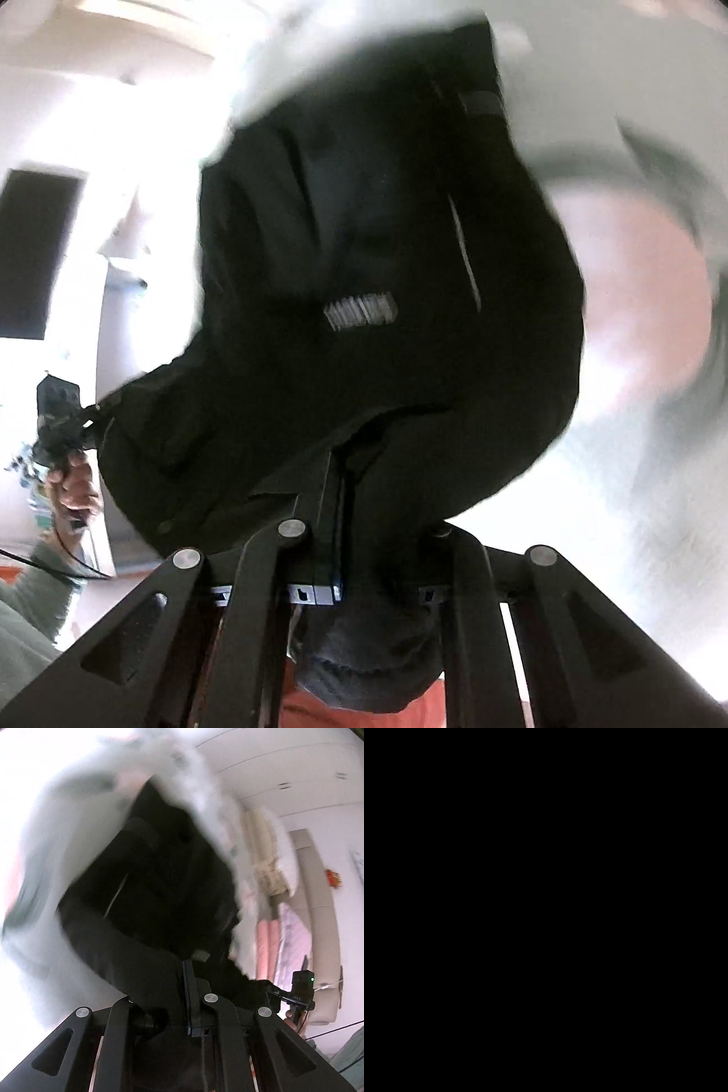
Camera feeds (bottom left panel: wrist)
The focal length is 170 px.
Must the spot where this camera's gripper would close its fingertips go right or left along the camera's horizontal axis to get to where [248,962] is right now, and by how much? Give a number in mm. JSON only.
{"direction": "right", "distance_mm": 342}

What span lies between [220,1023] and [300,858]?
6.251 ft

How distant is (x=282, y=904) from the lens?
0.895 m

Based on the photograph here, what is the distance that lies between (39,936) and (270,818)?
5.297ft

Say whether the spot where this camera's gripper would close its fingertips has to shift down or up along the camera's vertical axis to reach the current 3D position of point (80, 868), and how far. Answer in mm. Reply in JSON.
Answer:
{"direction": "up", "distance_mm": 113}

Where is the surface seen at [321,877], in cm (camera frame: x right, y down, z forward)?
(134.7, -34.1, 125.0)

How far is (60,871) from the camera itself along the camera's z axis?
217mm

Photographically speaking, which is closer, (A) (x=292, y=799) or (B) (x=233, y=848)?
(B) (x=233, y=848)

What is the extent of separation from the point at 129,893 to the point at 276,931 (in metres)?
0.905

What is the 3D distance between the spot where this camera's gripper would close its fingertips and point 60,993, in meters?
0.201

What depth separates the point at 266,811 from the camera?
4.024 feet

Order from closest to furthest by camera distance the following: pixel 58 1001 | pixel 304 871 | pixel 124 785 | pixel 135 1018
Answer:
1. pixel 135 1018
2. pixel 58 1001
3. pixel 124 785
4. pixel 304 871

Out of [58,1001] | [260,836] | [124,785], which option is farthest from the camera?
[260,836]

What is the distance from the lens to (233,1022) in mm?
61

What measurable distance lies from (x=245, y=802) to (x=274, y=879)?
1.376 metres

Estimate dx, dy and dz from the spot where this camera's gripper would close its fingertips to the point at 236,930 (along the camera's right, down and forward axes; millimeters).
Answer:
(238, 44, 580)

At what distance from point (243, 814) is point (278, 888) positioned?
72.6 centimetres

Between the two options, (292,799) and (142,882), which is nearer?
(142,882)

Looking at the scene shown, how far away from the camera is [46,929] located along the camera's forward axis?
0.629 ft

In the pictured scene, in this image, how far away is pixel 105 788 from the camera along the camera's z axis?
0.982 ft

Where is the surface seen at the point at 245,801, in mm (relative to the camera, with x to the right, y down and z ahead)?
(840, -1445, 1842)

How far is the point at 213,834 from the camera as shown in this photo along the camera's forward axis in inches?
27.48

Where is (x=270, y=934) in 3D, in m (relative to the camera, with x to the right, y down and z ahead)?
(0.520, 0.140, 0.908)

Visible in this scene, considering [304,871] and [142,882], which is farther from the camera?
[304,871]

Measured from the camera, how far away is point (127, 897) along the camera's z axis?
0.819 ft

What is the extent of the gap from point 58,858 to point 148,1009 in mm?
264

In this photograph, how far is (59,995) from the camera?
186mm
